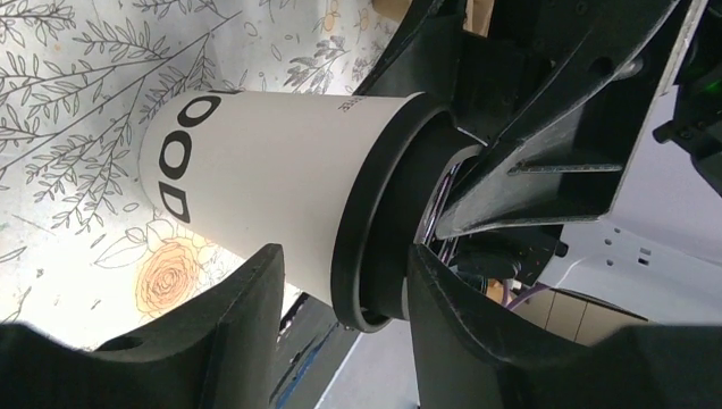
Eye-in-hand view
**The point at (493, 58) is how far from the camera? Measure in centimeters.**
23.1

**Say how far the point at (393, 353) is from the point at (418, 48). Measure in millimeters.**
464

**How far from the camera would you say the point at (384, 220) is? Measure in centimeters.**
15.0

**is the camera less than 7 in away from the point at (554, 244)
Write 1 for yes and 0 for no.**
0

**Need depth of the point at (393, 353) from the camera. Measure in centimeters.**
61.1

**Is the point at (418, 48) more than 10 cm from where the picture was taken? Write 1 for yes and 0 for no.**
1

